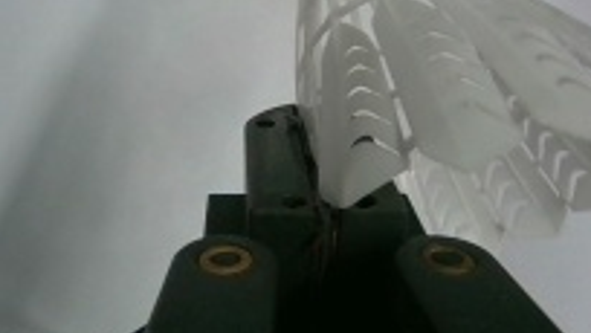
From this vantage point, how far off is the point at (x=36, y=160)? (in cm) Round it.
Somewhere near 23 centimetres.

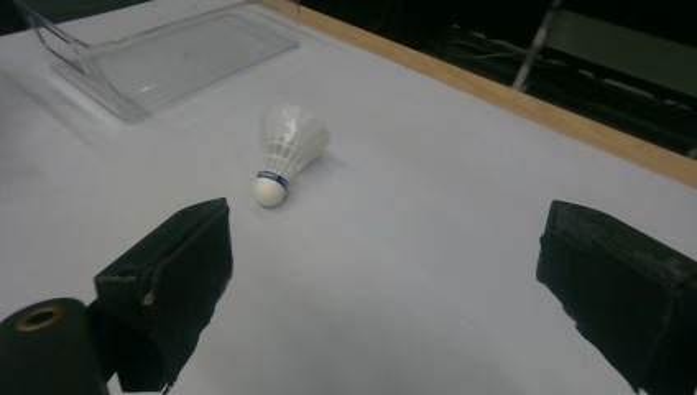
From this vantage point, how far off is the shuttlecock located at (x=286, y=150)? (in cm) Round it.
Somewhere near 29 centimetres.

